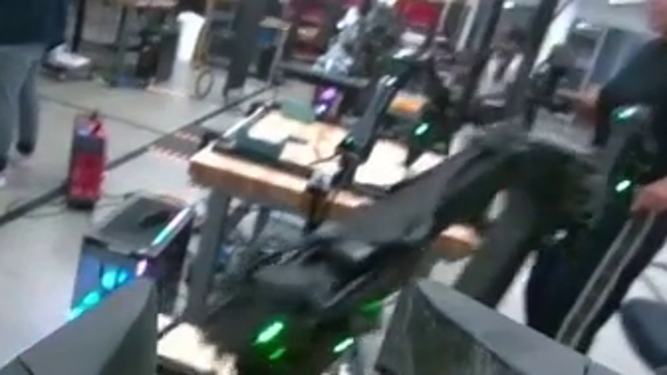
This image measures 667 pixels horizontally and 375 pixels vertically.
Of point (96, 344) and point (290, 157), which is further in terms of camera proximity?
point (290, 157)

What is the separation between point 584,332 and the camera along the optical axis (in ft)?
6.356

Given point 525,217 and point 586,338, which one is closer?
point 525,217

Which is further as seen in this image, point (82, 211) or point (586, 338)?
point (82, 211)

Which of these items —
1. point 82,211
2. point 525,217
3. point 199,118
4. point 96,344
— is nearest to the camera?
point 96,344

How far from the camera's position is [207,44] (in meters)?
4.888

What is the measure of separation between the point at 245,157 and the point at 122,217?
465 mm

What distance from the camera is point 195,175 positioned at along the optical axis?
1.753m

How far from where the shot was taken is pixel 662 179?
5.957 ft

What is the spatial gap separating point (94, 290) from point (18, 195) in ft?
5.452

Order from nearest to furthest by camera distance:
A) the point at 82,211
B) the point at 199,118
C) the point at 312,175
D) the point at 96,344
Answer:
1. the point at 96,344
2. the point at 312,175
3. the point at 82,211
4. the point at 199,118

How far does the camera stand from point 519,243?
26.13 inches

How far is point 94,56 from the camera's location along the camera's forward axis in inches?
196.39

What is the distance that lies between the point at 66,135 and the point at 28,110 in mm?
848

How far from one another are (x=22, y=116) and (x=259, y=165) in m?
2.149

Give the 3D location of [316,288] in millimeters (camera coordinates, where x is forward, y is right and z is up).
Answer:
(499, -15, -78)

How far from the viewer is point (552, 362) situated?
0.261 ft

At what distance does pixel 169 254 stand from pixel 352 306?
153.9 centimetres

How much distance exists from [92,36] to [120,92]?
0.502 meters

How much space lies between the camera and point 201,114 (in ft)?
16.729

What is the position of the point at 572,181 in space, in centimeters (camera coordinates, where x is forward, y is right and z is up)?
(63.6, 21.7, 0.5)

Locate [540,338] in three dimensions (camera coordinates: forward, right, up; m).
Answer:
(0.085, 0.026, -0.019)

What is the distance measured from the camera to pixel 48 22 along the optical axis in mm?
3012
